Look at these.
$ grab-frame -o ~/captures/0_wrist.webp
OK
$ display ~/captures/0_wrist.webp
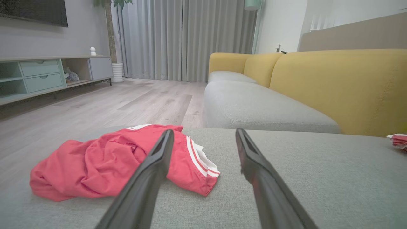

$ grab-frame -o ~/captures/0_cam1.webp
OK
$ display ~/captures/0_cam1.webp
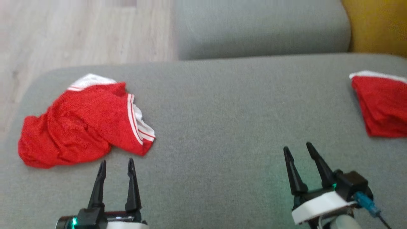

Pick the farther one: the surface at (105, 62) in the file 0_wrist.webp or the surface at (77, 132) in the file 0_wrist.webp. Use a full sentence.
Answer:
For the surface at (105, 62) in the file 0_wrist.webp versus the surface at (77, 132) in the file 0_wrist.webp, the deeper object is the surface at (105, 62) in the file 0_wrist.webp.
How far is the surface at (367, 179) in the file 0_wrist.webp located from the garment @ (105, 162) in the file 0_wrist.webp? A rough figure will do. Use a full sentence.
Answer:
The direct distance between the surface at (367, 179) in the file 0_wrist.webp and the garment @ (105, 162) in the file 0_wrist.webp works out to 466 millimeters.
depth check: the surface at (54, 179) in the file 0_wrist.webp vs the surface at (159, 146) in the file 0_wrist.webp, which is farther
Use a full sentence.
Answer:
Between the surface at (54, 179) in the file 0_wrist.webp and the surface at (159, 146) in the file 0_wrist.webp, the object deeper in the scene is the surface at (54, 179) in the file 0_wrist.webp.
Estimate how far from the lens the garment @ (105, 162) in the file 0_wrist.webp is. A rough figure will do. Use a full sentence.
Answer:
The scene depth at the garment @ (105, 162) in the file 0_wrist.webp is 256 millimeters.
